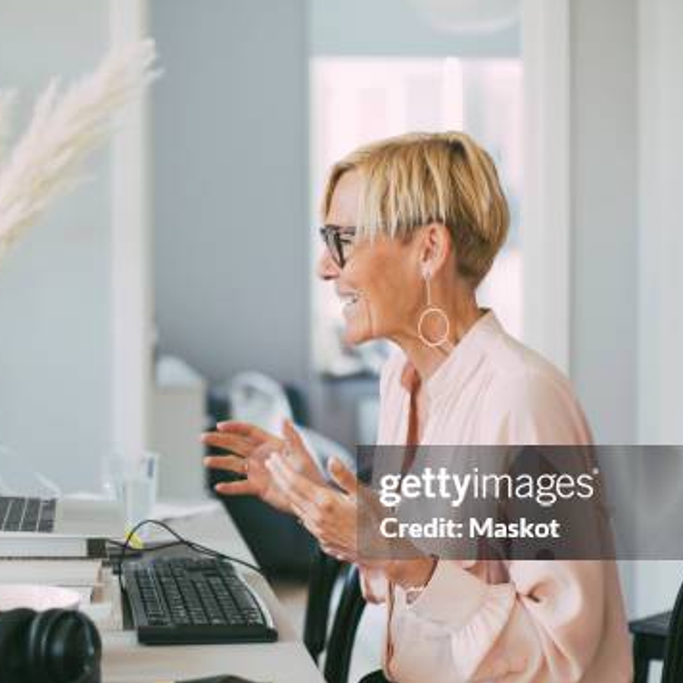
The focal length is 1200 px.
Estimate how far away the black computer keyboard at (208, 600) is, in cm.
148.5
